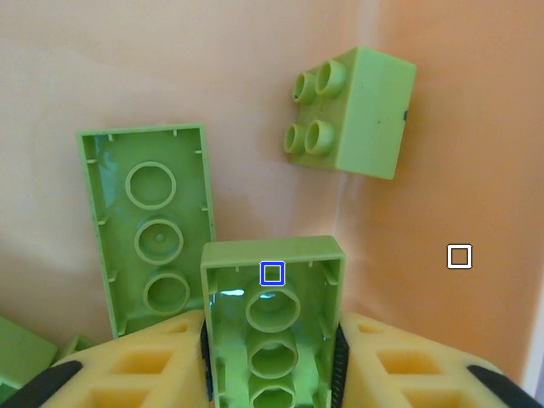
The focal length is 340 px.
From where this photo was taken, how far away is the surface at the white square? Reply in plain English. 87 mm or so.
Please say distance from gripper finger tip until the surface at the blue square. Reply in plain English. approx 24 mm
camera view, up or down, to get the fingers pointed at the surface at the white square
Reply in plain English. Shift up.
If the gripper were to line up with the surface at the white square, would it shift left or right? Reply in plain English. Right, judging by the image.
